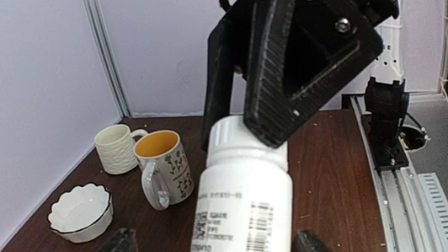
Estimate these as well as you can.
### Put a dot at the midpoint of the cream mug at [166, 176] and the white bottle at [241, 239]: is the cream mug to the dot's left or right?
left

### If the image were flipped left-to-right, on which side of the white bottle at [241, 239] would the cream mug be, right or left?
right

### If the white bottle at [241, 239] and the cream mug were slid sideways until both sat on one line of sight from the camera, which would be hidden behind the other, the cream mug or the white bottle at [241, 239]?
the cream mug

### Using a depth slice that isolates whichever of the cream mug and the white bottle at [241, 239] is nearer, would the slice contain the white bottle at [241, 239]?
yes

